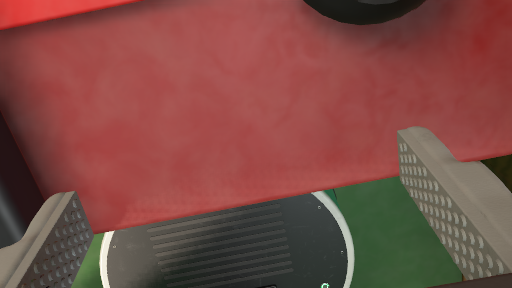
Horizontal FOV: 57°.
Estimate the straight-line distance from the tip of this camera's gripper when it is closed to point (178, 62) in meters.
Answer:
0.251

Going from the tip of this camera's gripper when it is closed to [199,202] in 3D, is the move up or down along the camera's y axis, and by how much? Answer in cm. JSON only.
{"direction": "down", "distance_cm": 4.2}

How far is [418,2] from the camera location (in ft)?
1.143

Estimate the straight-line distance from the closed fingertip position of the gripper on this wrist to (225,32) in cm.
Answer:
24.5

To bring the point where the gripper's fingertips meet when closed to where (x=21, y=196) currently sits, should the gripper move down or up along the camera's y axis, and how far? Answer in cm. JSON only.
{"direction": "down", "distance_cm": 2.9}

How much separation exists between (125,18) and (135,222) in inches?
7.72

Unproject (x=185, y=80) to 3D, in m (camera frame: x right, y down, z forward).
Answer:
(-0.060, -0.054, 0.400)

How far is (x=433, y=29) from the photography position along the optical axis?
1.289ft

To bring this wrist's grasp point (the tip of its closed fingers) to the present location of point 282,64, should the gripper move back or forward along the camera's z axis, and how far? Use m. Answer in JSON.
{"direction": "forward", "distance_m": 0.235}

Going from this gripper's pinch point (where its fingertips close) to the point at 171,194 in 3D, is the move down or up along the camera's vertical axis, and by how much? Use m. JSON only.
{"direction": "down", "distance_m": 0.034}

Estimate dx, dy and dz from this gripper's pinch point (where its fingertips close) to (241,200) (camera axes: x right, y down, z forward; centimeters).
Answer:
(-0.8, 4.0, 28.9)

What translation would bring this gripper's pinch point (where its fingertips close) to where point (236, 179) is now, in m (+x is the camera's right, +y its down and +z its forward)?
(-0.013, 0.019, 0.279)

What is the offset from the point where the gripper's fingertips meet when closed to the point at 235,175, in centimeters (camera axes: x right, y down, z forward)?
(-1.4, 1.5, 27.7)

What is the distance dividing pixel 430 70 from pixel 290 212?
632 millimetres

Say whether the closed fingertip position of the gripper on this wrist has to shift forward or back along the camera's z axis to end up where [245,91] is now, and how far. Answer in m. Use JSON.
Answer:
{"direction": "forward", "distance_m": 0.243}

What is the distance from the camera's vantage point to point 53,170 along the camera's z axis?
0.429 m

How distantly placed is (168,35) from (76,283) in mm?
1211

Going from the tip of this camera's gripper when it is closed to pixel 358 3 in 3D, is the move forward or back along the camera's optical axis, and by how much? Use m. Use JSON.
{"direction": "forward", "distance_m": 0.163}

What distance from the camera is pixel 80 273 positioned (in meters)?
1.371

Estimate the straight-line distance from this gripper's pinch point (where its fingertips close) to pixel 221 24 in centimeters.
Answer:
24.6
